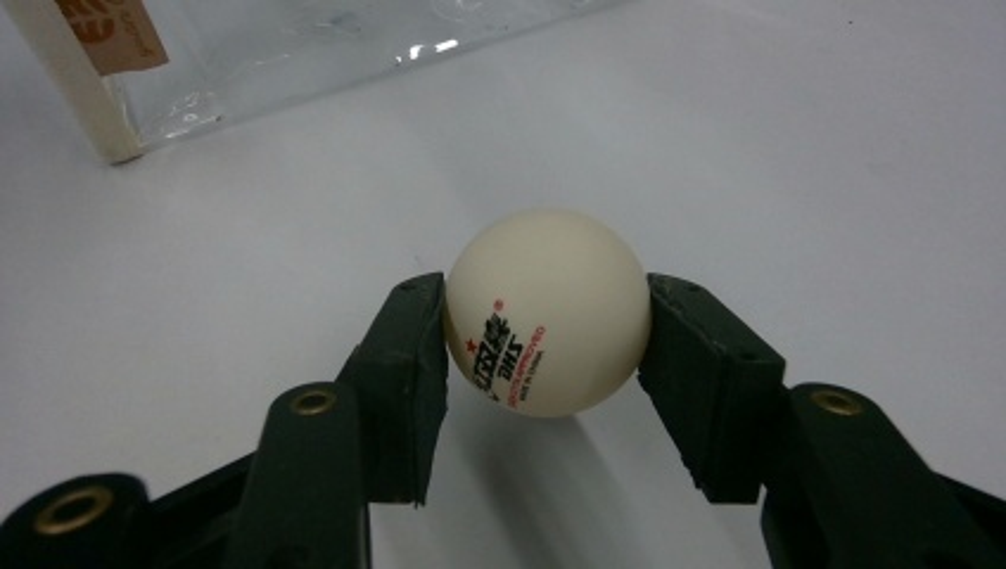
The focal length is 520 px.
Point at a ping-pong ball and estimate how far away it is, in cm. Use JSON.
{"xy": [546, 318], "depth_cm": 7.0}
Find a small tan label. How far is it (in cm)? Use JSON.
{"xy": [119, 53], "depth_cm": 13.9}
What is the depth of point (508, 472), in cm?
12.2
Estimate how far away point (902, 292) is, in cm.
15.4
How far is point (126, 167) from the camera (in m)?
0.160
